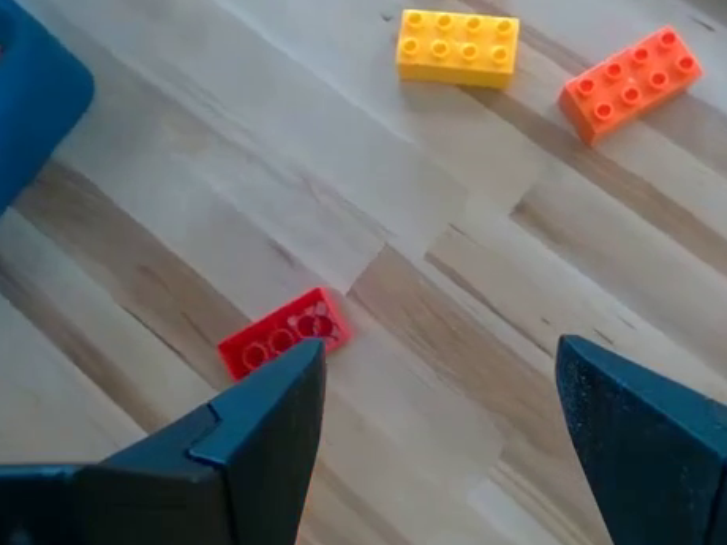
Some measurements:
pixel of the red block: column 285, row 332
